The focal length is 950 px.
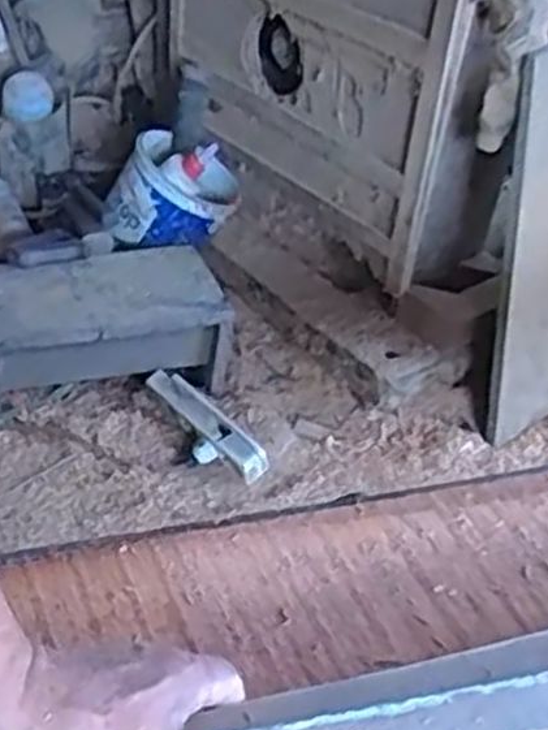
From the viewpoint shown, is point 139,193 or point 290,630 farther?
point 139,193

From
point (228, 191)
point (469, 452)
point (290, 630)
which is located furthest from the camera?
point (228, 191)

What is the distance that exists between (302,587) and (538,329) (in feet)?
3.450

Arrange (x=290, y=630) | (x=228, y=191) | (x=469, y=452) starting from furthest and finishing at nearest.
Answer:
1. (x=228, y=191)
2. (x=469, y=452)
3. (x=290, y=630)

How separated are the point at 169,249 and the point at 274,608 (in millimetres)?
1037

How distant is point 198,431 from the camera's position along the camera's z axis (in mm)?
1376

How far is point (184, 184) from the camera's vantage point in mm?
1532

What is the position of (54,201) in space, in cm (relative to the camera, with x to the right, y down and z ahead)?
(-40.1, -29.3, 173.5)

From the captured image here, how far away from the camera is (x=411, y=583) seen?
56.8 cm

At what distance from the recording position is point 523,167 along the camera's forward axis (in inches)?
56.71

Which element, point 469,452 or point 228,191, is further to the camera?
point 228,191

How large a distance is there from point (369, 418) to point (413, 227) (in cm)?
28.6

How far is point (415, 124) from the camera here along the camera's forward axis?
1346mm

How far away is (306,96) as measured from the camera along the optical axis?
5.007 ft

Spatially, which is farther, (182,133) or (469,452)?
(182,133)

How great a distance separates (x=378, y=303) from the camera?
1.556 meters

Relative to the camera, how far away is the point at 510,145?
141.2 cm

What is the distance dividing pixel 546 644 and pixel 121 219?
3.921 feet

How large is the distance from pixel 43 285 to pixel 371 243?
0.482 meters

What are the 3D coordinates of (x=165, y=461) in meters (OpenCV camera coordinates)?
(-0.159, 0.141, 1.374)

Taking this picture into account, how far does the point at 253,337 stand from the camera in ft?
5.309

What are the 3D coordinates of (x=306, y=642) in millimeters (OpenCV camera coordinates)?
(18, 153, 518)

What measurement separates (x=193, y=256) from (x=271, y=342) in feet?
0.662
